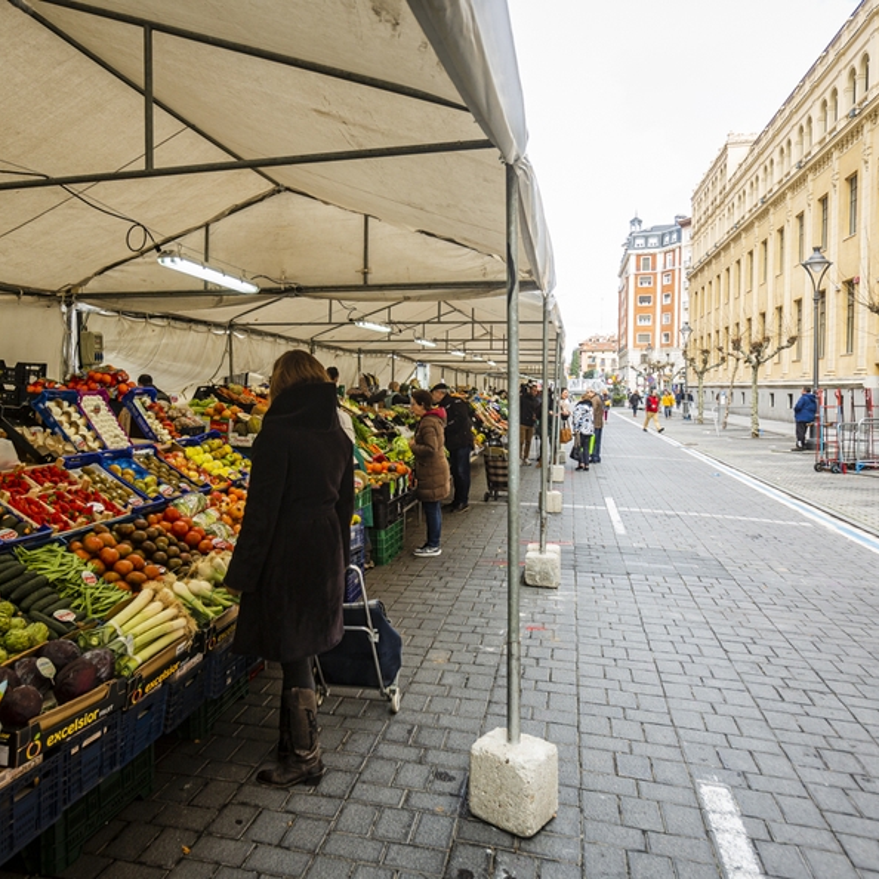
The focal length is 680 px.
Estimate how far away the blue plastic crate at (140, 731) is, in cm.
328.7
